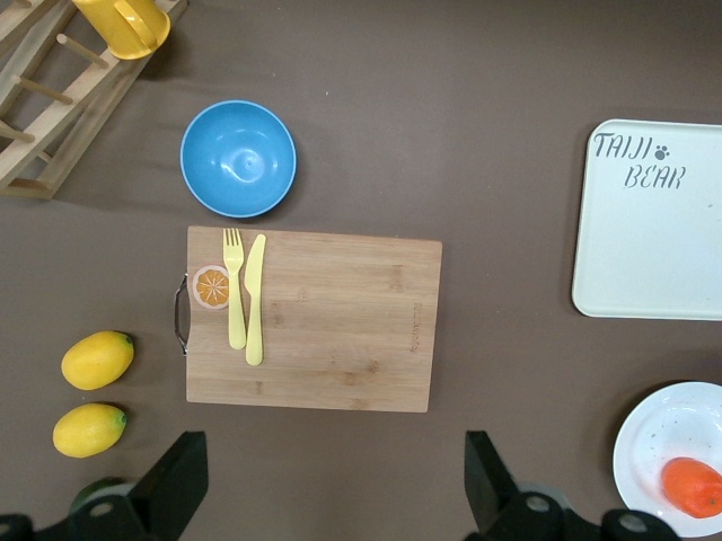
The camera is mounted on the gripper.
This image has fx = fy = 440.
In this photo, the way the cutting board at (350, 301) must go, left or right, to reach the orange at (209, 286) is left.
The white plate at (675, 423) is the target; the vertical direction the cutting board at (350, 301) needs to travel in the image is down.
Going from the white plate at (675, 423) to the orange at (209, 286) in camera left/right, up/down and forward/back terms: 26.0 inches to the left, 8.0 inches up and 2.8 inches back.
